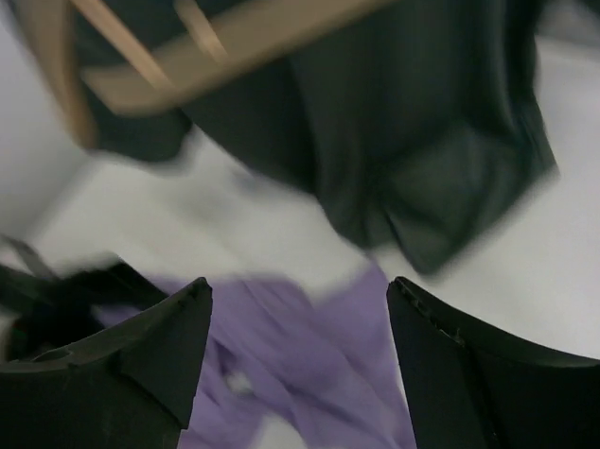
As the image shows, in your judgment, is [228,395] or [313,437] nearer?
[313,437]

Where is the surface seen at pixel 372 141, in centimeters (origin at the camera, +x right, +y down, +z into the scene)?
(7.3, -8.4, 37.7)

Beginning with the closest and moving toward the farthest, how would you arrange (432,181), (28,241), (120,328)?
(120,328) → (432,181) → (28,241)

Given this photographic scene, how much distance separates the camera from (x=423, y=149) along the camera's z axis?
421mm

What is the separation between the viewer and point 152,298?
0.369 m

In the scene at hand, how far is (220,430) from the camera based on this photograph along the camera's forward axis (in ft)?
1.390

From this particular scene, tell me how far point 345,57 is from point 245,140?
130 mm

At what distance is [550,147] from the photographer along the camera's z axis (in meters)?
0.423

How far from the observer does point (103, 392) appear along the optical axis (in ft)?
0.224

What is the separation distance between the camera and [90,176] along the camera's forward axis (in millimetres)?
789

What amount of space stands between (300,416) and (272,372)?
0.054 meters

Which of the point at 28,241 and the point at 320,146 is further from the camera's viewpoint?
the point at 28,241

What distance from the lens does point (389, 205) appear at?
479 millimetres

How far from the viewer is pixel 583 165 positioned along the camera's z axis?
43.4 centimetres

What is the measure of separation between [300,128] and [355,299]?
222mm

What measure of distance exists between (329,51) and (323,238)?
0.279 metres

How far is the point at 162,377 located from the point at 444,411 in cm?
7.2

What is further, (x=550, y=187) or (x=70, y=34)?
(x=550, y=187)

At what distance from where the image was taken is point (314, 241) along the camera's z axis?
0.521 m

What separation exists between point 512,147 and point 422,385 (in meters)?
0.405

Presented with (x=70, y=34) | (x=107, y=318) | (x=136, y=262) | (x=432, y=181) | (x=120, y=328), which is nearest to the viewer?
(x=120, y=328)

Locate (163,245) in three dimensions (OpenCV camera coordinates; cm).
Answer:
(-22.6, 3.4, 61.7)

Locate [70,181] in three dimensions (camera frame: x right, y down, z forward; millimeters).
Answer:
(-480, -89, 777)
